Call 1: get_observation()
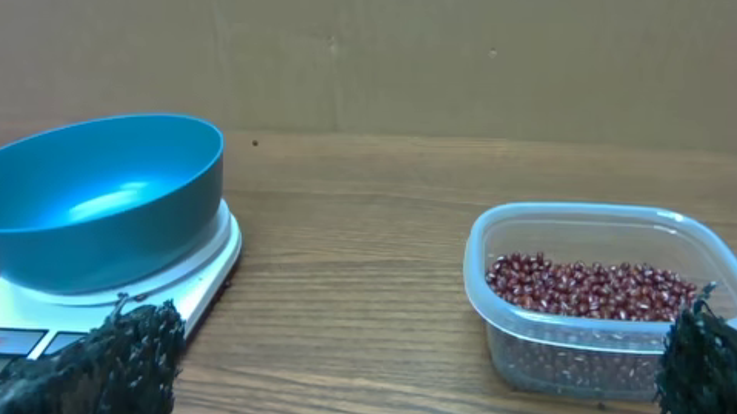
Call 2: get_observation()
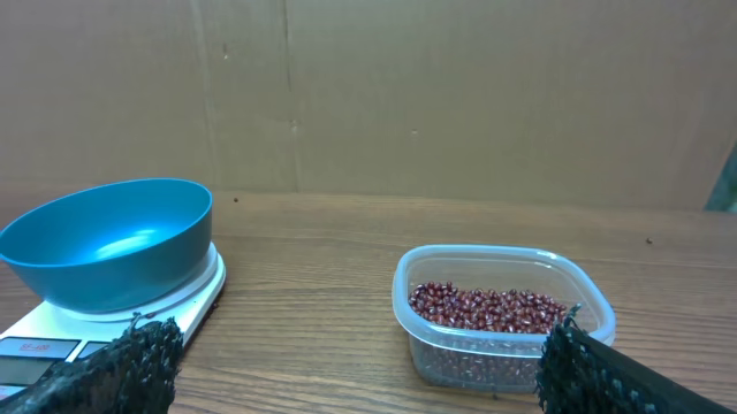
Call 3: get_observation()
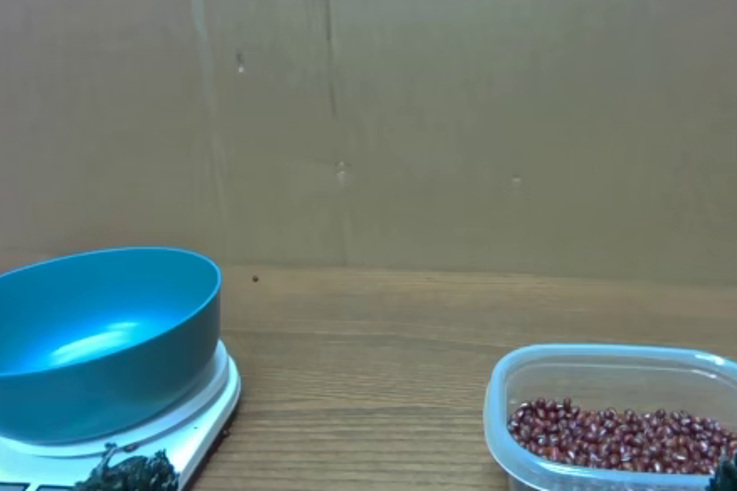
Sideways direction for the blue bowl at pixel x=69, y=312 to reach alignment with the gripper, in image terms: right.
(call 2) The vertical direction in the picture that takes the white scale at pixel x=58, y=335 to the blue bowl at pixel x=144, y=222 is up.
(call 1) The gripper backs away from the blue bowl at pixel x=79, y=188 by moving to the right.
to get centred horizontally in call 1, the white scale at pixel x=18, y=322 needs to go right.
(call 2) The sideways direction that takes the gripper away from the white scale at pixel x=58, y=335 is right.
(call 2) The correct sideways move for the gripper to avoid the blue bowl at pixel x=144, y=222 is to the right.
